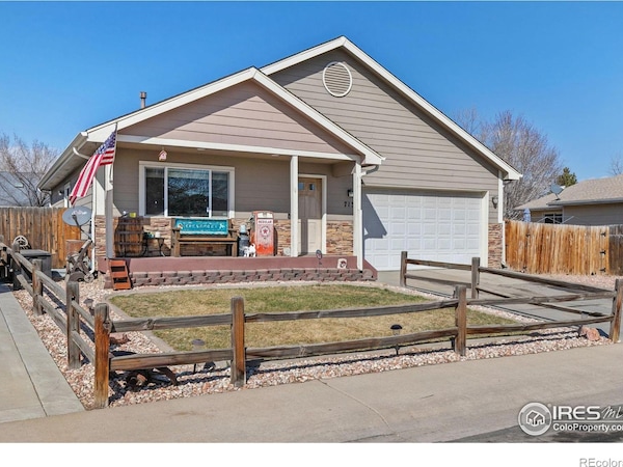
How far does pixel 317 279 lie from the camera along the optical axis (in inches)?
529

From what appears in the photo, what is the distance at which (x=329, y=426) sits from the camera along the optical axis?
4.76m

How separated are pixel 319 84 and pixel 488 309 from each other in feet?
28.3

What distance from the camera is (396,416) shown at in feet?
16.6

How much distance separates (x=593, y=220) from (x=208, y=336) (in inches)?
893

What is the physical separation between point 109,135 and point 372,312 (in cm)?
772

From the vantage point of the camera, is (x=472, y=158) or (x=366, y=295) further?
(x=472, y=158)

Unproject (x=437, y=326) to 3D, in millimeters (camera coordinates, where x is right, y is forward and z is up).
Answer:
(1968, 8657, -1449)

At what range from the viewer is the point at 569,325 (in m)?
8.17

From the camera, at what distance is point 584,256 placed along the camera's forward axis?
59.9 ft

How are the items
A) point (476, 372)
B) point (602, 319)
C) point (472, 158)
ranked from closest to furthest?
1. point (476, 372)
2. point (602, 319)
3. point (472, 158)

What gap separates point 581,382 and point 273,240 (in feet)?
29.7

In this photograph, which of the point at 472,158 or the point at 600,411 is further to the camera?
the point at 472,158

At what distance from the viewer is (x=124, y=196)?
43.0ft

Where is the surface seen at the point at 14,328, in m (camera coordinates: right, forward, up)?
(-4.25, 7.96, -1.36)

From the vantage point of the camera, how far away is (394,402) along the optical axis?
540cm

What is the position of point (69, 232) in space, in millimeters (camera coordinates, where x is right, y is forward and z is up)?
(-6756, 15510, 15)

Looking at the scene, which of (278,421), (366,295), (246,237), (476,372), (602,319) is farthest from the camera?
(246,237)

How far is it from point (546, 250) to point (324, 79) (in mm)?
9033

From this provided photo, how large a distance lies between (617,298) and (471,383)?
372 cm

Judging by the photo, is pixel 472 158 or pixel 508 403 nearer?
pixel 508 403

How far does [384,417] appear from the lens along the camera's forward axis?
5013 mm

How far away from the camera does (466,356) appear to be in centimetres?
716
